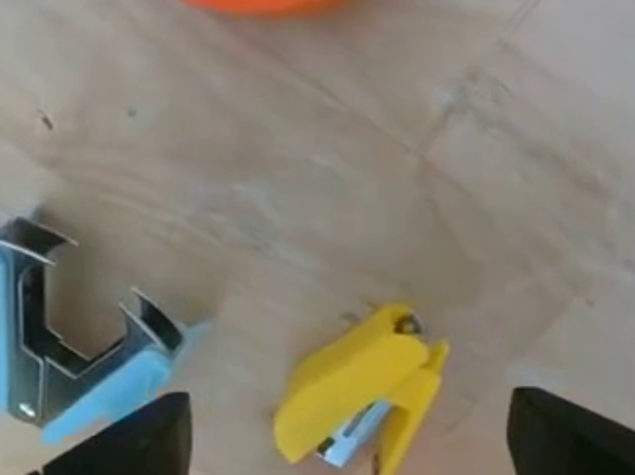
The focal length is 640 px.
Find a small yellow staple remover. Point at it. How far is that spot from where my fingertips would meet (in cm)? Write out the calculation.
Where the fingertips would meet: pixel (348, 412), depth ≈ 10.9 cm
Small yellow staple remover: pixel (359, 399), depth ≈ 13.5 cm
Forward = object depth − fingertip depth = 13.5 − 10.9 = 2.6 cm
Right of the fingertips ≈ 0.5 cm
Down from the fingertips ≈ 0.2 cm
Distance = √(forward² + right² + down²) = √(2.6² + 0.5² + 0.2²) = 2.7 cm
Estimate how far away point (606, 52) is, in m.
0.118
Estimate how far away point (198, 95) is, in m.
0.132
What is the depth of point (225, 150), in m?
0.135
